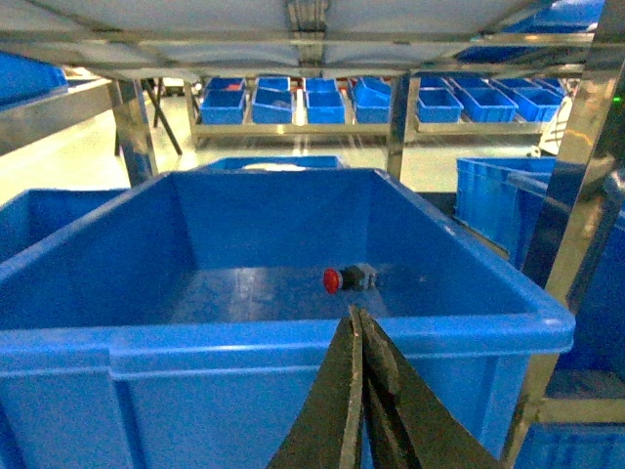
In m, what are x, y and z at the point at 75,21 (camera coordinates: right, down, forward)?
(-0.247, -0.225, 0.398)

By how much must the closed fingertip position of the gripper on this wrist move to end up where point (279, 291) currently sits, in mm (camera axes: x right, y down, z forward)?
(-72, 51, 511)

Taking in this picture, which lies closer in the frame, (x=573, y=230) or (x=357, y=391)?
(x=357, y=391)

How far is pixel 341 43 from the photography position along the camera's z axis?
0.463m

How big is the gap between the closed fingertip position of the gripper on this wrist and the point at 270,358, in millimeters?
94

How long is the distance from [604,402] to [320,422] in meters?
0.475

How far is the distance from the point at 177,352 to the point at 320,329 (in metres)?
0.067

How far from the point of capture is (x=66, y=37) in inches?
17.36

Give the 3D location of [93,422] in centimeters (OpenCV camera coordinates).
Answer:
(-11.9, 9.4, 20.7)

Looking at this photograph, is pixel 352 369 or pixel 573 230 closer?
pixel 352 369

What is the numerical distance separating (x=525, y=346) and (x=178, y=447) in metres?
0.193

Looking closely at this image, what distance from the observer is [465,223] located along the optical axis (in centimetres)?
101.0

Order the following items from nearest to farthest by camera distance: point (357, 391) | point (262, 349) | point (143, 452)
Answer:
point (357, 391)
point (262, 349)
point (143, 452)

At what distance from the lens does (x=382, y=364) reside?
7.8 centimetres

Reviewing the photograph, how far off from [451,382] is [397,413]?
168 mm

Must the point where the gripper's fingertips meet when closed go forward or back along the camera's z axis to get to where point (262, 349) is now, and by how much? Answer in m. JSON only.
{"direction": "forward", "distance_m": 0.082}

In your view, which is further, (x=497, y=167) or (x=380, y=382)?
(x=497, y=167)

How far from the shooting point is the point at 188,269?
66.1cm

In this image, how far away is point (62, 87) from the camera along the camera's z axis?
80.9cm

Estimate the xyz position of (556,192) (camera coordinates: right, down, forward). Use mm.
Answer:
(192, -42, 321)

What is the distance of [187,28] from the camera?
0.427m

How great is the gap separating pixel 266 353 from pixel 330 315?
371 millimetres

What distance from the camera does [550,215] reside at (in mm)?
330

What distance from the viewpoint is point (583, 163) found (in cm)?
29.4

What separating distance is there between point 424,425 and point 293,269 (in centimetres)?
61.7

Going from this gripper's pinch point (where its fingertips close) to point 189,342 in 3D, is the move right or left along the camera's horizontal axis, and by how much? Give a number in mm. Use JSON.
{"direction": "left", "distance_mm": 69}

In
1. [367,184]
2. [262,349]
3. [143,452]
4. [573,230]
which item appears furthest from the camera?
[367,184]
